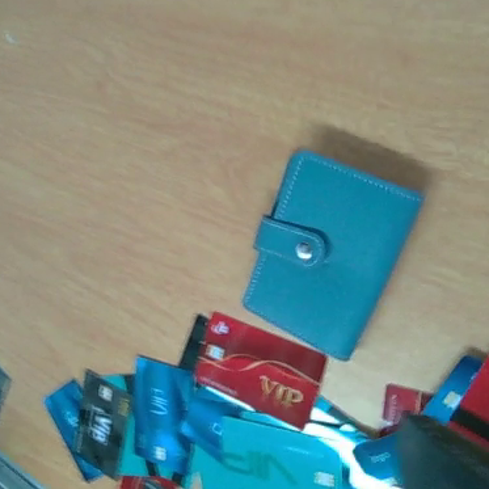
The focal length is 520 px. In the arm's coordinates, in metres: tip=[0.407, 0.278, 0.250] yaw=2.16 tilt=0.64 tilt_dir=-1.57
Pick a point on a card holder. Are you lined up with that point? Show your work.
Card holder: pixel (332, 237)
Going straight down, the gripper lands at: (408, 279)
Gap right in the picture ≈ -0.039 m
Gap up in the picture ≈ 0.024 m
Picture right, in the arm's axes = (cos(yaw), sin(yaw)) = (cos(2.16), sin(2.16)) = (-0.556, 0.831)
Picture up, in the arm's axes = (-sin(yaw), cos(yaw)) = (-0.831, -0.556)
Move = gap right × picture right + gap up × picture up = -0.039 × (-0.556, 0.831) + 0.024 × (-0.831, -0.556) = (0.002, -0.046) m
Target = tip + move = (0.407, 0.278) + (0.002, -0.046) = (0.409, 0.232) m
Length of the move = √(0.002² + (-0.046)²) = 0.046 m
Lined up (within 0.02 m)? 0.046 ≥ 0.02, so no
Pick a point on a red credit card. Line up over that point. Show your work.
Red credit card: pixel (253, 365)
Going straight down, the gripper lands at: (408, 279)
Gap right in the picture ≈ -0.096 m
Gap up in the picture ≈ -0.067 m
Picture right, in the arm's axes = (cos(yaw), sin(yaw)) = (cos(2.16), sin(2.16)) = (-0.556, 0.831)
Picture up, in the arm's axes = (-sin(yaw), cos(yaw)) = (-0.831, -0.556)
Move = gap right × picture right + gap up × picture up = -0.096 × (-0.556, 0.831) + (-0.067) × (-0.831, -0.556) = (0.109, -0.043) m
Target = tip + move = (0.407, 0.278) + (0.109, -0.043) = (0.516, 0.235) m
Length of the move = √(0.109² + (-0.043)²) = 0.117 m
Lined up to begin with (within 0.02 m)? 0.117 ≥ 0.02, so no
